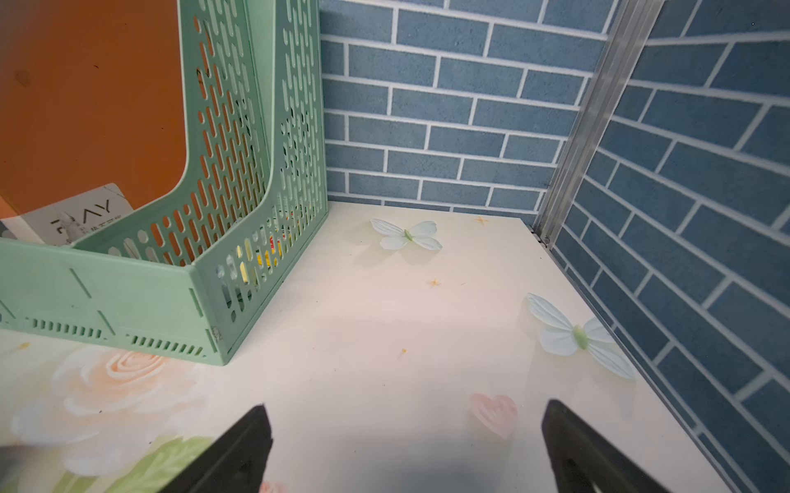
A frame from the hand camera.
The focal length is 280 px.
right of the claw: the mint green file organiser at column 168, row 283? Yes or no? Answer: No.
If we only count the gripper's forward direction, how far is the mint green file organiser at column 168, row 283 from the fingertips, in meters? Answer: 0.092 m forward.
